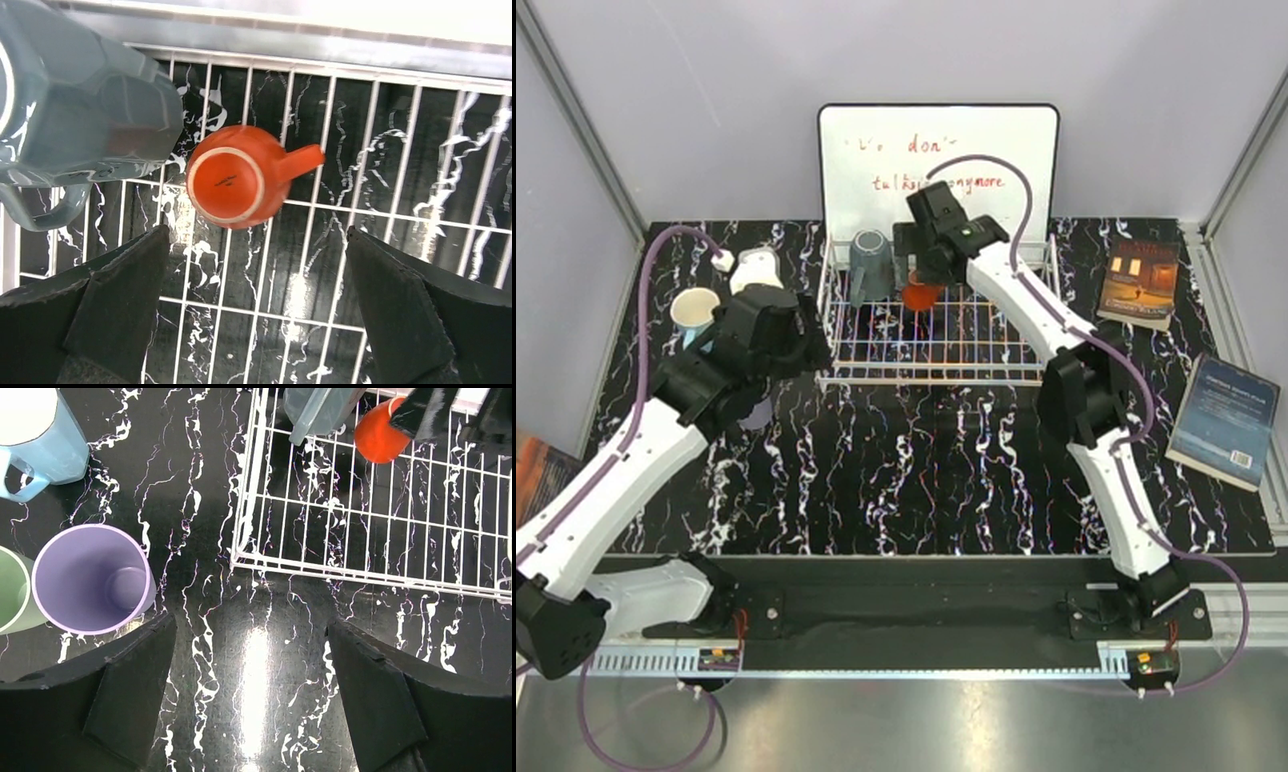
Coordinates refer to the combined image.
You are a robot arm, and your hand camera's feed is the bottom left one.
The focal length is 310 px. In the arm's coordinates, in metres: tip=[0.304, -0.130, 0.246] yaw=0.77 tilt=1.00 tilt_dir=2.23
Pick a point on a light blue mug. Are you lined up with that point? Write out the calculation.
Light blue mug: at (40, 444)
Going straight down, the gripper lands at: (221, 622)
Offset right in the picture ~ -0.168 m
Offset up in the picture ~ 0.152 m
Picture right, in the arm's axes = (cos(yaw), sin(yaw)) = (cos(0.77), sin(0.77)) = (0.718, 0.696)
Picture up, in the arm's axes = (-sin(yaw), cos(yaw)) = (-0.696, 0.718)
Move = offset right * picture right + offset up * picture up = -0.168 * (0.718, 0.696) + 0.152 * (-0.696, 0.718) = (-0.226, -0.008) m
Target = tip + move = (0.304, -0.130) + (-0.226, -0.008) = (0.078, -0.138) m
Length of the move = sqrt((-0.226)**2 + (-0.008)**2) = 0.226 m
Lined up (within 0.02 m)? 0.226 >= 0.02, so no
